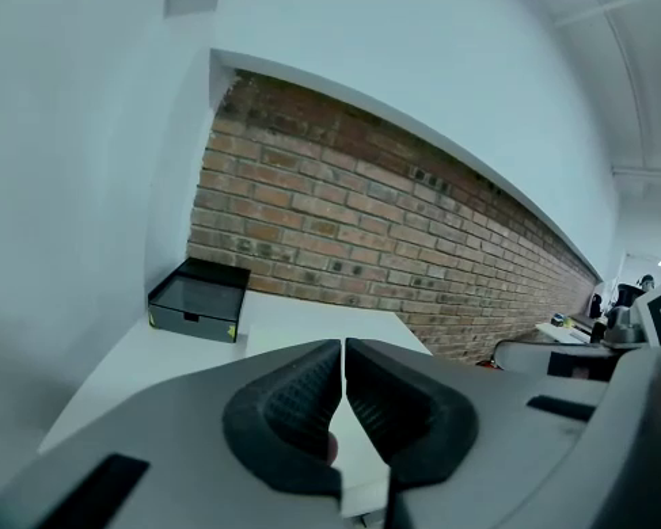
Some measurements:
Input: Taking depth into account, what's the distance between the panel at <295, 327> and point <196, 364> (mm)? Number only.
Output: 330
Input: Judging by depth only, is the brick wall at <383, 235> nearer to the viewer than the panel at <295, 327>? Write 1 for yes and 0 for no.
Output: 0
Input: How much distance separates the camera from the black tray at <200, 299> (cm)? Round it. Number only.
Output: 54
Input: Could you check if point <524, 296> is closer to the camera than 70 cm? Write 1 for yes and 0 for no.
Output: 0
